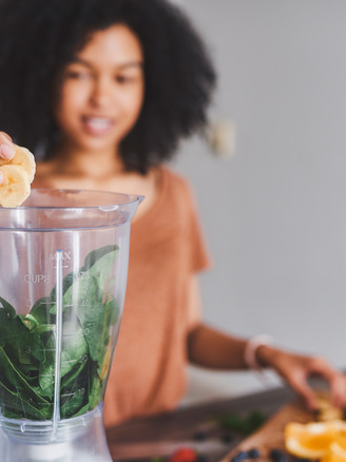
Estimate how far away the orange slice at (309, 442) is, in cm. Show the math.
Edges: (284, 431), (340, 428)
Real size: about 8.4 cm
Apparent size = sqrt((340 - 284)^2 + (431 - 428)^2) = 56 px
Focal length: about 600 px
Depth = focal length * real size / apparent size = 600 * 8.4 / 56 = 90.0 cm
